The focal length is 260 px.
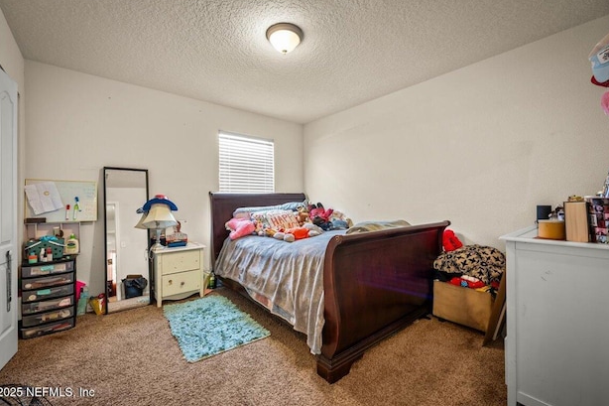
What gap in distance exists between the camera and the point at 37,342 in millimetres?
2136

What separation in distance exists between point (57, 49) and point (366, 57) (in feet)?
9.40

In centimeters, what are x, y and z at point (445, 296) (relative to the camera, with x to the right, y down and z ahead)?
(133, 88, 250)

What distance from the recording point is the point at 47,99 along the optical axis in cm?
262

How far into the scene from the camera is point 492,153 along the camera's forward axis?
2589 mm

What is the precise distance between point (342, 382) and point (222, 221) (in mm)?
2554

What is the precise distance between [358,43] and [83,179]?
3127 millimetres

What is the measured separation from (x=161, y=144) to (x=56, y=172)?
3.47ft

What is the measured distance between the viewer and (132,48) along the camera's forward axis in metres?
2.35

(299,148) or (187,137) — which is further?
(299,148)

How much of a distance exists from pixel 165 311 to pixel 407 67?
362cm

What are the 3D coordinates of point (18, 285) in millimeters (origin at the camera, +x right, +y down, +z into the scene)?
(-2478, 710, 2263)

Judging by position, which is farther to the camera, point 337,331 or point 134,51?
point 134,51

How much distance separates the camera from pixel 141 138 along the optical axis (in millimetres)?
3161

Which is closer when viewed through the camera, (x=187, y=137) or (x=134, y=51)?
(x=134, y=51)

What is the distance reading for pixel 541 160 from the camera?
7.58ft

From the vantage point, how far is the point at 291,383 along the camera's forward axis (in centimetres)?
167

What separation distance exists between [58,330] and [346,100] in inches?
158

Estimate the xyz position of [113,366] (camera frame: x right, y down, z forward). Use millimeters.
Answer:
(-1335, 1141, 1841)

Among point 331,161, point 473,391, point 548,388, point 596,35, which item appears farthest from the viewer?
point 331,161

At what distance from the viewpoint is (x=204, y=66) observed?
2682mm

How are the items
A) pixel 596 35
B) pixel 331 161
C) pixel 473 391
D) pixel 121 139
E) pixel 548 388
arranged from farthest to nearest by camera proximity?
1. pixel 331 161
2. pixel 121 139
3. pixel 596 35
4. pixel 473 391
5. pixel 548 388

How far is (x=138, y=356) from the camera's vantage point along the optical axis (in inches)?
77.0
